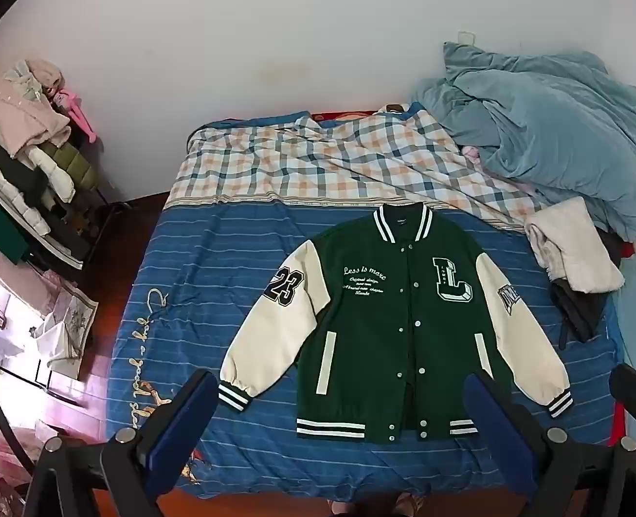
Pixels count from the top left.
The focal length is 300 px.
Point to the blue striped sheet. If something is missing from the image, reply 'missing'.

(201, 275)

How far is the rumpled pale blue duvet at (551, 119) from me, looking through this camera? Answer in cm. Reply in plain English. If something is missing from the image, reply 'missing'.

It's about 61.1 centimeters away.

For this image, determine the depth of the checked blanket at (318, 158). Answer in cm. Reply in plain English. If something is missing from the image, reply 'missing'.

105.9 centimeters from the camera.

